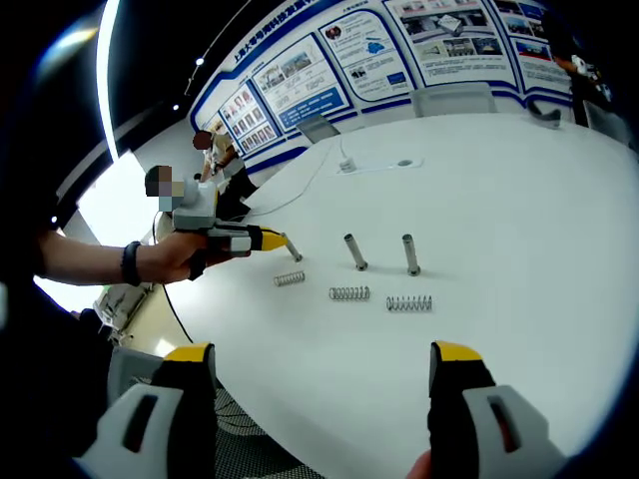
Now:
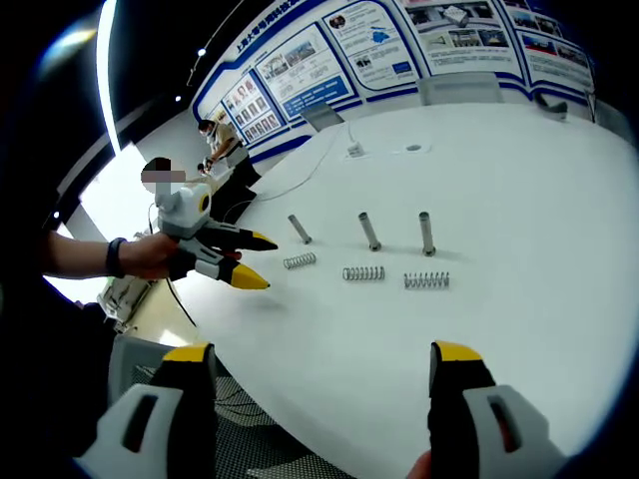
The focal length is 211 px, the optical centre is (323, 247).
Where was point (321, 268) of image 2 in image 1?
[310, 287]
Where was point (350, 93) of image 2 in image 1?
[346, 104]
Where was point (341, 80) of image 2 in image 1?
[337, 91]
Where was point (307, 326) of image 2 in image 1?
[294, 343]
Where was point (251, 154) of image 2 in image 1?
[247, 165]
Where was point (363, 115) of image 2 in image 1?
[358, 127]
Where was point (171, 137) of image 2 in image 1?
[168, 146]
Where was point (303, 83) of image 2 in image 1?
[298, 94]
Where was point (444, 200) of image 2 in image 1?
[432, 217]
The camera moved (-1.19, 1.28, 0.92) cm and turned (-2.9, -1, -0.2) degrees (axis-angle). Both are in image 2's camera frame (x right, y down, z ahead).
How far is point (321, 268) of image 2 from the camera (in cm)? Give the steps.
In image 1: (310, 287)
Lens distortion: small
Without the rotation = (310, 287) rotated by (2.9, 1, 0.2) degrees = (314, 276)
Parallax in y = 276 - 268 = 8 px, too small to triangulate
Estimated depth: about 30.1 cm
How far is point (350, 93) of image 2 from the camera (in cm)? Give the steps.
In image 1: (346, 104)
Lens distortion: too large to triangulate
Estimated depth: about 185.5 cm
